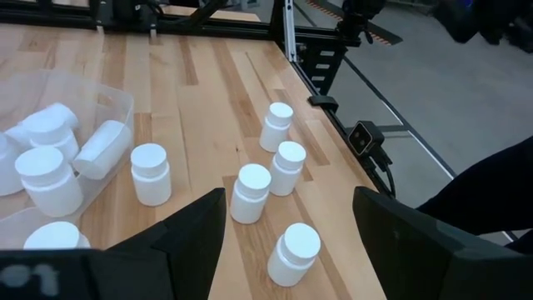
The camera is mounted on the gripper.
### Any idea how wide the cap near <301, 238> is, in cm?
3.5 centimetres

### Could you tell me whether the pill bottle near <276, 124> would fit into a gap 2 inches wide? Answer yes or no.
yes

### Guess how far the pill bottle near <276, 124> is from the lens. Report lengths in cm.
39.4 centimetres

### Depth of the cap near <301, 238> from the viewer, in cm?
25.3 centimetres

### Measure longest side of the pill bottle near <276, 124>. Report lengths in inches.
3.0 inches

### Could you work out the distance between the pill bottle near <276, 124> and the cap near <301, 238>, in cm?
18.7 centimetres

